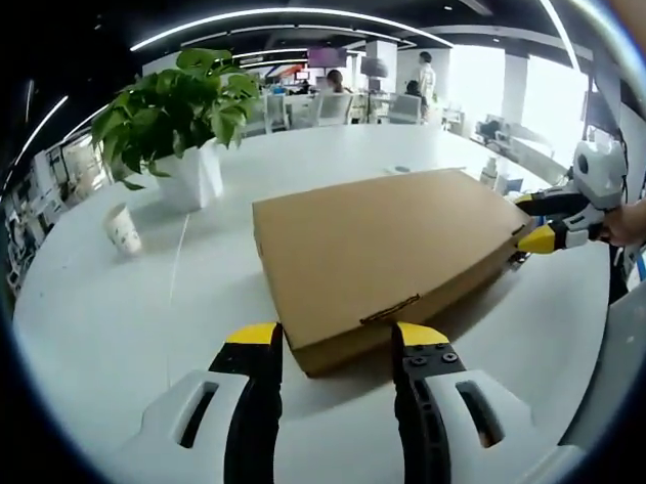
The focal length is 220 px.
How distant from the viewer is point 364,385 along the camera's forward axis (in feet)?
0.510

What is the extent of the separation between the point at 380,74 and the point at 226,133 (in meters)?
3.918

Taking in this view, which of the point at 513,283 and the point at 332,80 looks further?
the point at 332,80

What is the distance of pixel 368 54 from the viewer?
4389 millimetres

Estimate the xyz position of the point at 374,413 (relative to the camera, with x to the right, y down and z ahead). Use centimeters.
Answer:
(4.0, 14.4, 13.4)

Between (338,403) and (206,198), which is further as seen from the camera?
(206,198)

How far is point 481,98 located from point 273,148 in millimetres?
5375

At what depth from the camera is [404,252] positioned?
14.7 cm

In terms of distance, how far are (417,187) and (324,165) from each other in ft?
1.117

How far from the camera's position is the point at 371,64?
2.701 meters

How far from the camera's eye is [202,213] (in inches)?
14.69

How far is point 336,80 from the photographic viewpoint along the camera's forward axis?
182.5cm

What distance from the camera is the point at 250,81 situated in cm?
33.6

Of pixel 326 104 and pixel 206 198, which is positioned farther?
pixel 326 104

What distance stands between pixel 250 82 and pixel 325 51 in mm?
3135

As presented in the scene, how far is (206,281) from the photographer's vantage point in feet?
0.813

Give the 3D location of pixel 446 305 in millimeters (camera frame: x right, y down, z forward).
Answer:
(98, 52, 147)

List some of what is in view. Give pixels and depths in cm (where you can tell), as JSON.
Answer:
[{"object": "round white table", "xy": [130, 302]}, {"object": "small paper cup", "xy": [123, 229]}, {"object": "potted green plant", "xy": [176, 113], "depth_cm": 23.9}, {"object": "flat brown cardboard shoe box", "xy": [384, 251], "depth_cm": 14.8}]
